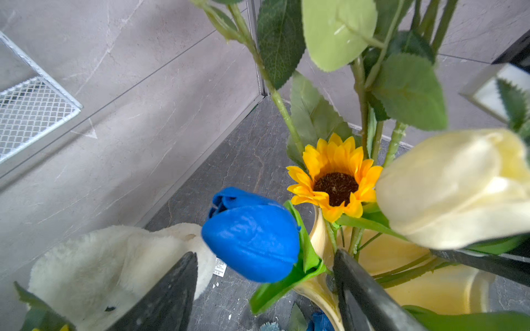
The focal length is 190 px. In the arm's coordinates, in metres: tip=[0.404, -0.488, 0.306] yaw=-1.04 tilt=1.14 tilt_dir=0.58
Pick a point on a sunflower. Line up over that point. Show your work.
Sunflower: at (334, 173)
Spot straight below the gripper: (285, 298)
Offset right in the image ≈ 0.057 m
Offset up in the image ≈ 0.071 m
Image right, in the arm's axes = (cos(yaw), sin(yaw)) = (cos(-1.04), sin(-1.04)) = (0.506, -0.862)
Image up, in the arm's axes = (-sin(yaw), cos(yaw)) = (0.862, 0.506)
Move = offset right × image right + offset up × image up = 0.057 × (0.506, -0.862) + 0.071 × (0.862, 0.506) = (0.090, -0.013) m
New position = tip + move = (0.404, -0.488) + (0.090, -0.013) = (0.494, -0.501) m
Length of the move = √(0.090² + (-0.013)²) = 0.091 m
Lined up before the move (within 0.02 m)? 0.091 ≥ 0.02, so no
